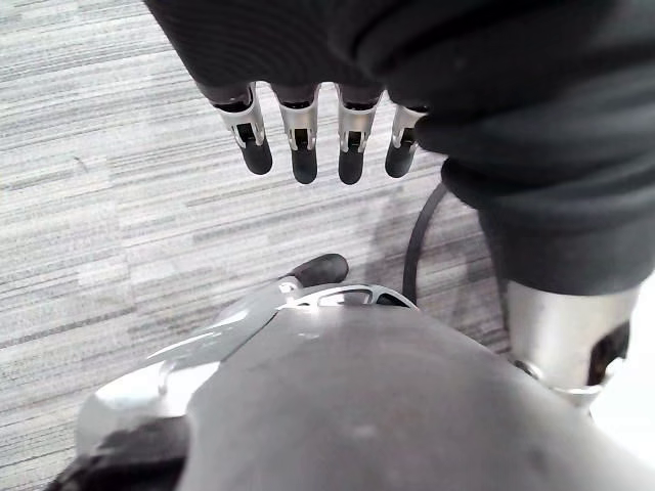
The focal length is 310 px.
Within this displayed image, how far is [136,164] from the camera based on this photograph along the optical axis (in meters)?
0.59

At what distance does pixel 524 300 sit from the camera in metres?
0.08

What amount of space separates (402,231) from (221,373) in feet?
1.79

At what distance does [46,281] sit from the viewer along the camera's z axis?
21.08 inches

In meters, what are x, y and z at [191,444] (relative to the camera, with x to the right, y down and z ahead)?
(-0.046, 0.060, 0.098)

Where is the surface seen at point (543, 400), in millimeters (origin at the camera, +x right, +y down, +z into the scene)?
(62, 44, 93)

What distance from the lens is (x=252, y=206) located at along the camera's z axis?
60.7cm

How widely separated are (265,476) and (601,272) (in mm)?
94

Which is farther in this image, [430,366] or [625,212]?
[430,366]

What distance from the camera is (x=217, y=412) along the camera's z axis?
4.42 inches

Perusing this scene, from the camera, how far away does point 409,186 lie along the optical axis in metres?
0.66

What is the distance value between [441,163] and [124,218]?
644mm

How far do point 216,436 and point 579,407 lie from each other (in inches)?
4.46

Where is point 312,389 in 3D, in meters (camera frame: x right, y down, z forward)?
(-0.009, 0.049, 0.114)

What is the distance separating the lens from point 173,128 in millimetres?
610

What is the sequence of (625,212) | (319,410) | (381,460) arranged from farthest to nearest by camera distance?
(319,410) → (381,460) → (625,212)

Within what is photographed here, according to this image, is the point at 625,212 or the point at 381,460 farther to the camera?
the point at 381,460

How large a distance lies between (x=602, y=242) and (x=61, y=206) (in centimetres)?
74.5

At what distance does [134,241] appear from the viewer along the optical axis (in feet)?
1.86

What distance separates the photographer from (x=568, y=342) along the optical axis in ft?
0.27

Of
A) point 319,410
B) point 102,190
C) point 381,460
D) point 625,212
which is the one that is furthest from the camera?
point 102,190

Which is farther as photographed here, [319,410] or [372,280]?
[372,280]

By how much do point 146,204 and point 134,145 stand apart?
119 mm
